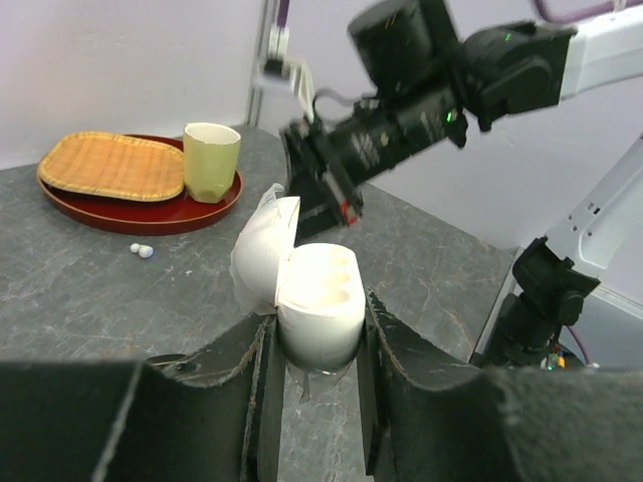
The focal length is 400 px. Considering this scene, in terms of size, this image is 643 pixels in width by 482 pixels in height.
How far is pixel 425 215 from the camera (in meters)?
0.826

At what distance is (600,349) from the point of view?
0.592 m

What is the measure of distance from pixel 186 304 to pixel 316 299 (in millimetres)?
400

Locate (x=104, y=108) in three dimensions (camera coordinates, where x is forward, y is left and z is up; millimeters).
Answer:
(714, 407, 246)

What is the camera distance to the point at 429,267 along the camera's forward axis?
665 millimetres

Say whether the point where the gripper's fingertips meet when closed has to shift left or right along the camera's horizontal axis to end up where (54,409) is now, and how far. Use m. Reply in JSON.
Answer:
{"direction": "left", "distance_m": 0.020}

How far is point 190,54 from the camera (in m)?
0.809

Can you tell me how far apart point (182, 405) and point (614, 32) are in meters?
0.393

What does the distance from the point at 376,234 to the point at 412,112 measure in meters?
0.407

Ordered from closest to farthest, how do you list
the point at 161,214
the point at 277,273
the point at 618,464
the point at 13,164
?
the point at 618,464
the point at 277,273
the point at 161,214
the point at 13,164

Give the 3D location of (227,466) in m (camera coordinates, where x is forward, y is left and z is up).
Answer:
(0.061, 0.016, -0.035)

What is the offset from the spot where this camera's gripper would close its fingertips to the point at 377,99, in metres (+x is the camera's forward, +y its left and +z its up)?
(0.178, -0.043, 0.138)

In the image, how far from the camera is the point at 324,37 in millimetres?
872

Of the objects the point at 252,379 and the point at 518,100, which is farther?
the point at 518,100

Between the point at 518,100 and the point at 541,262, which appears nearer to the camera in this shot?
the point at 518,100

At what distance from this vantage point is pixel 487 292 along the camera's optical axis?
0.645m

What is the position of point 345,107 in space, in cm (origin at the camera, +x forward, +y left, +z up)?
(89.9, -4.1, 30.9)

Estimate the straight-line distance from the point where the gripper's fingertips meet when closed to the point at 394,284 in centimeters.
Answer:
46.4

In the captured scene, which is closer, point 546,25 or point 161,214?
point 546,25

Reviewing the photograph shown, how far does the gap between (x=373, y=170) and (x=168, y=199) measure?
38.4cm

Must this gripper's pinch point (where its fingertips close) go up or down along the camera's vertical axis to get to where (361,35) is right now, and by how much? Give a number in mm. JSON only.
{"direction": "up", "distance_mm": 165}

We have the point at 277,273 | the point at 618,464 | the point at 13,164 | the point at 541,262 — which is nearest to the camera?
the point at 618,464

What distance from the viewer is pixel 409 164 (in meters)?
0.861

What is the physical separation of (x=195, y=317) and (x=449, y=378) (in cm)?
42.7

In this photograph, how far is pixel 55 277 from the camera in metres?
0.448

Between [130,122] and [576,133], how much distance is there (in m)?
0.829

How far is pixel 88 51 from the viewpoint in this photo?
645mm
